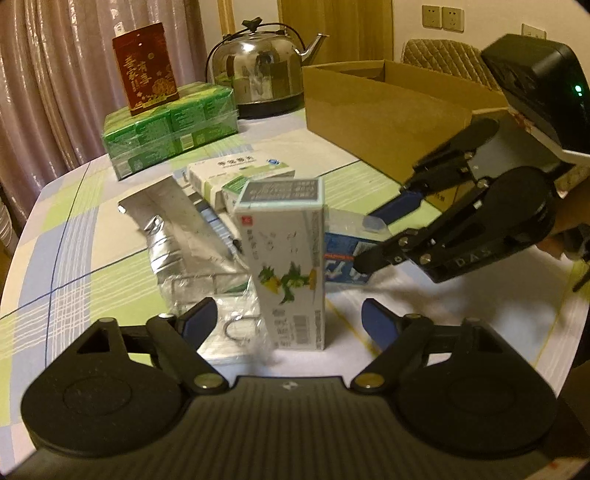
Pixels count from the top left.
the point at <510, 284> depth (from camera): 19.8cm
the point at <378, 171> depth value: 35.1cm
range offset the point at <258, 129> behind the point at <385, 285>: 27.5cm
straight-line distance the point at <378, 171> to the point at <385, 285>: 18.8cm
